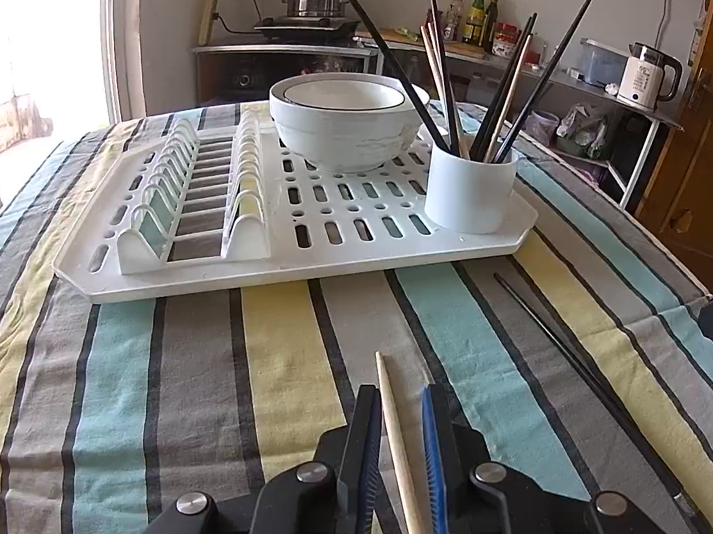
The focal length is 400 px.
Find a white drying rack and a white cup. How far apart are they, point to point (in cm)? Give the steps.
White drying rack: pixel (209, 209), depth ≈ 29.3 cm
White cup: pixel (468, 194), depth ≈ 28.0 cm
Gap across the image ≈ 20.9 cm
Depth gap = 29.3 - 28.0 = 1.3 cm
Total distance = sqrt(gap across the image^2 + depth gap^2) = sqrt(20.9^2 + 1.3^2) = 20.9 cm
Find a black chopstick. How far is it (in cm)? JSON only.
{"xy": [436, 134], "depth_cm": 27.9}
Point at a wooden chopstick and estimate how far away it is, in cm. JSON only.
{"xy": [415, 527], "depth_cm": 14.7}
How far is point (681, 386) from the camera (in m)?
0.228
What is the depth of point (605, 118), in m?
1.394
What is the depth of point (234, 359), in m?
0.199
